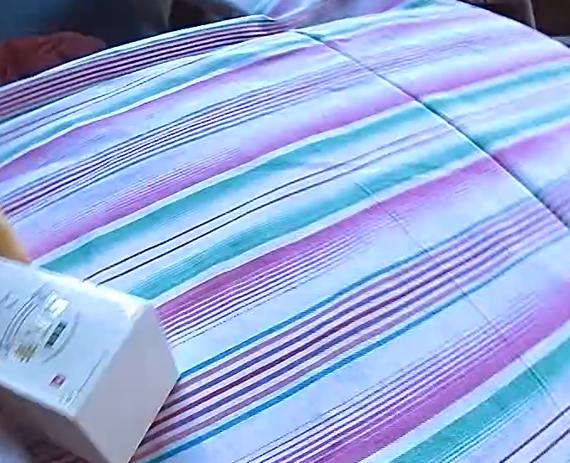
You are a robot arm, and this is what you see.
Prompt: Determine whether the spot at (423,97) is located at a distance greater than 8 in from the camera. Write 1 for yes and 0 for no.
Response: 1

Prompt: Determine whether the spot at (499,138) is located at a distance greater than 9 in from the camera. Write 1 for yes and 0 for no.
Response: 1

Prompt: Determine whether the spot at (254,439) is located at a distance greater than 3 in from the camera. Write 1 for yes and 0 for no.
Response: 1

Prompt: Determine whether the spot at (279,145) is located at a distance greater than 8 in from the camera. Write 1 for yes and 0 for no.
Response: 1

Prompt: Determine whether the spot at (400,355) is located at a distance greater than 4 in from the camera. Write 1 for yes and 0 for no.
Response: 1

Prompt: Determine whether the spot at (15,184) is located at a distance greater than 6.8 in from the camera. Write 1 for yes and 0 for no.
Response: 1

